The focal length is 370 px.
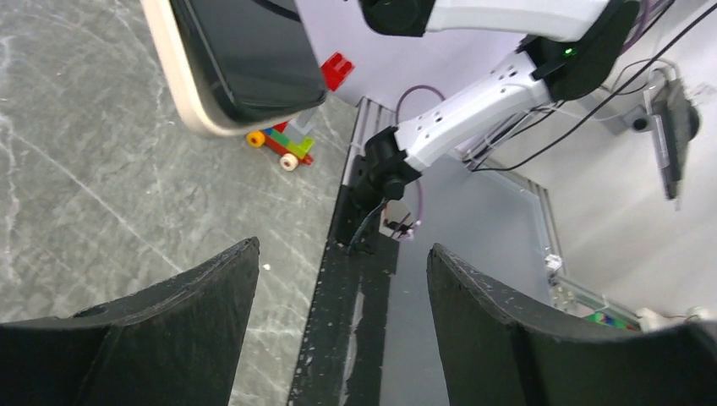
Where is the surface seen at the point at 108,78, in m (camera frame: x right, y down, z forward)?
(-0.369, -0.188, 0.534)

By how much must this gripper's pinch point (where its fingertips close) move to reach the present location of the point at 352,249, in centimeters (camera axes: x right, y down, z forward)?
(-0.2, 5.2, 42.3)

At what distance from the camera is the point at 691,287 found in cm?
157.8

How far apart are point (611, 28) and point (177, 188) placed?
21.34 inches

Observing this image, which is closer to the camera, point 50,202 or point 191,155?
point 50,202

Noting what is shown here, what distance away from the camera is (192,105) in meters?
0.130

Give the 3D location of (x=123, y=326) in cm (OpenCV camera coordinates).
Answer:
(-4.1, 2.1, 6.3)

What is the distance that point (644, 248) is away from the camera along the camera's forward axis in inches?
54.80

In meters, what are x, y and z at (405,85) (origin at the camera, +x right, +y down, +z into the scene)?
(0.103, -0.259, 0.786)

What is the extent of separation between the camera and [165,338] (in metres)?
0.076

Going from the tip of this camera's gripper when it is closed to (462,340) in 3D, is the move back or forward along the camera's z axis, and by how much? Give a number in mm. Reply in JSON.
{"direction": "back", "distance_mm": 51}

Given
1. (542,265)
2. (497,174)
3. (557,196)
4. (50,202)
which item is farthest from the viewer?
(557,196)

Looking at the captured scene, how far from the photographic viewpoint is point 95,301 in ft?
1.259

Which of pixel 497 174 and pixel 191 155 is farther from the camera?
pixel 497 174

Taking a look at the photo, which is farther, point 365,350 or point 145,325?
point 365,350

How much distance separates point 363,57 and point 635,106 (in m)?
0.535

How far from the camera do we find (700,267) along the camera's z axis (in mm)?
1461

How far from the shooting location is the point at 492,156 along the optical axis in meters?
0.913

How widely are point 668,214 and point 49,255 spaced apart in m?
1.619

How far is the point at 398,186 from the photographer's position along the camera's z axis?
0.536 meters

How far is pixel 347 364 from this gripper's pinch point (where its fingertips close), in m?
0.377

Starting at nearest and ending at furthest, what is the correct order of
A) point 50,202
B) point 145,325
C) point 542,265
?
point 145,325, point 50,202, point 542,265

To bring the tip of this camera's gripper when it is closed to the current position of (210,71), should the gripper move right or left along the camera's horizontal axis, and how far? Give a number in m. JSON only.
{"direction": "left", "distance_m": 0.046}

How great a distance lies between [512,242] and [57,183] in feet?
2.627

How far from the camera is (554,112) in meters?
0.740

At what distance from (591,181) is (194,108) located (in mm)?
1241

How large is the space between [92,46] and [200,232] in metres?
0.350
